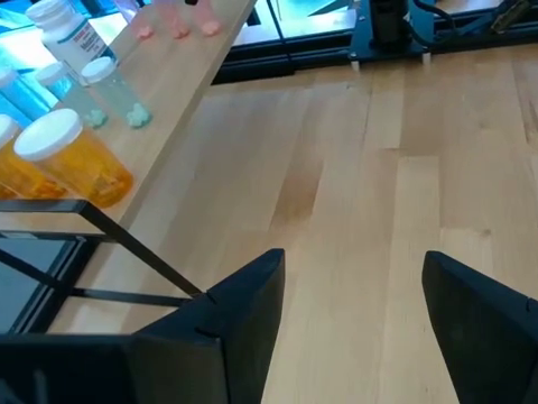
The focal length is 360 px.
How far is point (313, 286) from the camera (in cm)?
36.5
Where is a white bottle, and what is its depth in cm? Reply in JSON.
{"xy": [71, 39], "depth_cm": 38.3}
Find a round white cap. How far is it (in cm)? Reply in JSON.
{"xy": [99, 69], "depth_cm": 30.0}
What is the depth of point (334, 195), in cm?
42.8
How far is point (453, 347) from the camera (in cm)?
8.5
